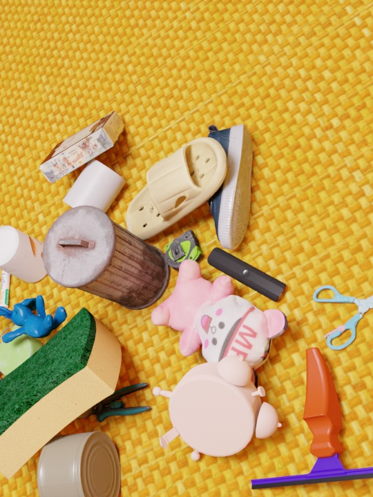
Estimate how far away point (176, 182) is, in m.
1.028
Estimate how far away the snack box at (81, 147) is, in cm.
121.1
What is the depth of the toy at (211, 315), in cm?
99.0
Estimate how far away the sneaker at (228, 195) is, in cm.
107.1
